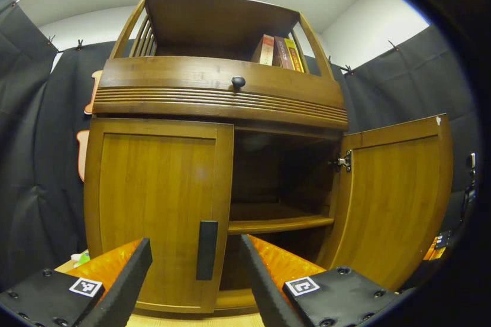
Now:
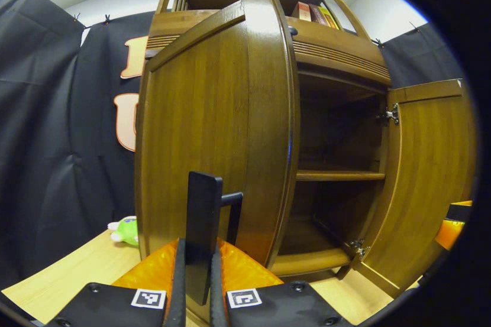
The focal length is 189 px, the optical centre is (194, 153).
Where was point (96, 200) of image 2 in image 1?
[60, 231]
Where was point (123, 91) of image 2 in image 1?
[85, 127]
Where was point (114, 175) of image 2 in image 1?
[76, 208]
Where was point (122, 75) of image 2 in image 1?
[85, 110]
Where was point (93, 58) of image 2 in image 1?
[60, 88]
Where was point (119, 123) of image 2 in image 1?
[80, 159]
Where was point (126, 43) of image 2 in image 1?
[93, 75]
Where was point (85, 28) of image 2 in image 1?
[58, 52]
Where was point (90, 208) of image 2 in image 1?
[55, 238]
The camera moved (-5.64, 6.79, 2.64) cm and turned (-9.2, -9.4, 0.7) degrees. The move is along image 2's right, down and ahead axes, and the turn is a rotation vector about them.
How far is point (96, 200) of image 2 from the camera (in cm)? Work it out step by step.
Same point in image 1: (60, 231)
Lens distortion: too large to triangulate
Depth by eye ≈ 96.0 cm
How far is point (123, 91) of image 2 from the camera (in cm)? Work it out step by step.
Same point in image 1: (85, 127)
Lens distortion: too large to triangulate
Depth by eye ≈ 87.3 cm
